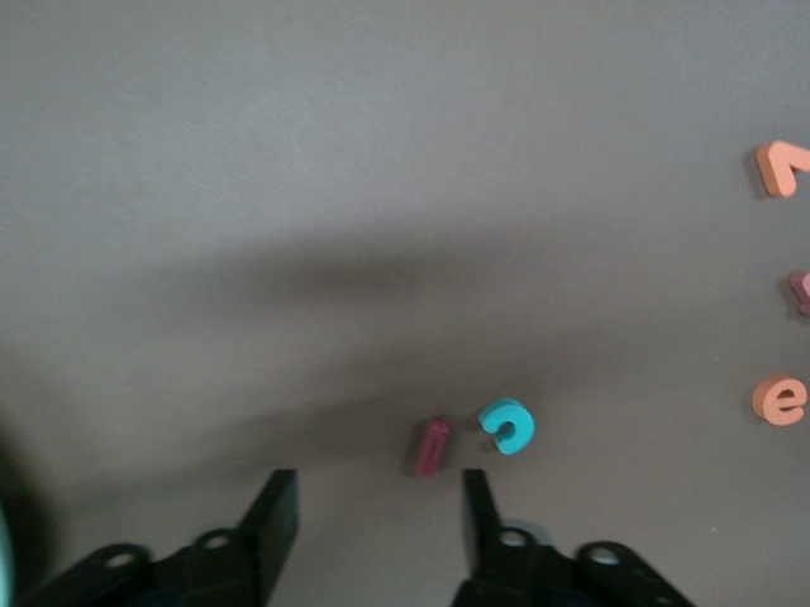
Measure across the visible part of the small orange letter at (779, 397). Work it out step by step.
Actual size: about 2.6 cm
Endpoints: (773, 424), (785, 376)
Apparent size = sqrt((785 - 773)^2 + (424 - 376)^2) = 49 px
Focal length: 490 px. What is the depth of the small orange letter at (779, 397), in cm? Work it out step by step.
Depth = focal length * actual size / apparent size = 490 * 2.6 / 49 = 26.0 cm
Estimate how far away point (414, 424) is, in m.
0.227
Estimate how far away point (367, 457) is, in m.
0.226
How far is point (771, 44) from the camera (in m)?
0.218
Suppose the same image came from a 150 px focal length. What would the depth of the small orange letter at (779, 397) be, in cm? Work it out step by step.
Depth = focal length * actual size / apparent size = 150 * 2.6 / 49 = 8.0 cm
